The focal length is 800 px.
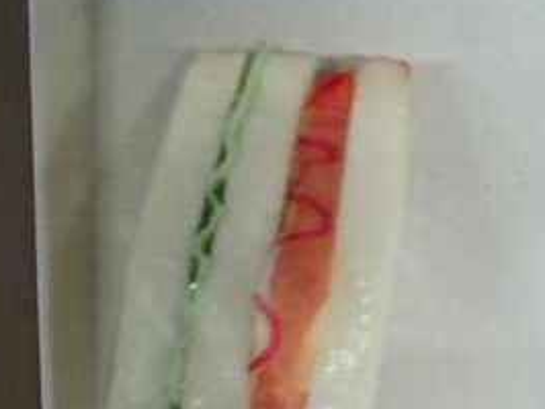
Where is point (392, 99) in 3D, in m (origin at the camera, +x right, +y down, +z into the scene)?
(0.024, -0.021, 0.161)

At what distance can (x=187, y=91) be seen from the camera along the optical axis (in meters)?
0.16

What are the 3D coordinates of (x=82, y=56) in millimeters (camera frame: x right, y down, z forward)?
(-42, -33, 184)

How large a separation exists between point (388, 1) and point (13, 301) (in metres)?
0.12

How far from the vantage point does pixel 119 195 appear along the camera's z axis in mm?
195

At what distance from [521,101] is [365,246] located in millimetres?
67

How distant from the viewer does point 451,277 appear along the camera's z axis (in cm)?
19.6

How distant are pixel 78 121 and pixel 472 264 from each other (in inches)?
3.94

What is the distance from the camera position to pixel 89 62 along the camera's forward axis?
18.4 centimetres

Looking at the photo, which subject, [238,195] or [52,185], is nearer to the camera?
[238,195]

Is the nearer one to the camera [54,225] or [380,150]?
[380,150]

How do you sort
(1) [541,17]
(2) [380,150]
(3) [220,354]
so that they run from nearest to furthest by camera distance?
(3) [220,354]
(2) [380,150]
(1) [541,17]

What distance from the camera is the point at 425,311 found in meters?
0.20

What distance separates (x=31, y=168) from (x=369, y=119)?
3.49 inches

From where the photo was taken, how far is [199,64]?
17.2cm

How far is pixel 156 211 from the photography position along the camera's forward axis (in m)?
0.15

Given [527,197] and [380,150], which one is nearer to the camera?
[380,150]

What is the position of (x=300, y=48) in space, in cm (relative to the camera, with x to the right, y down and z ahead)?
(0.6, -3.4, 18.1)

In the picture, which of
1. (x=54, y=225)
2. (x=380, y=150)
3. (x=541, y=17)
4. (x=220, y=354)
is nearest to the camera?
(x=220, y=354)

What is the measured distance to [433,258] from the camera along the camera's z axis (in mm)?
194

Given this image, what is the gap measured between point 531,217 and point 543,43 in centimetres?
4.0

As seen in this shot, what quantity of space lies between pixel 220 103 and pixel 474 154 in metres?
0.06

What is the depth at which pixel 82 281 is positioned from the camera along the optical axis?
0.20 m
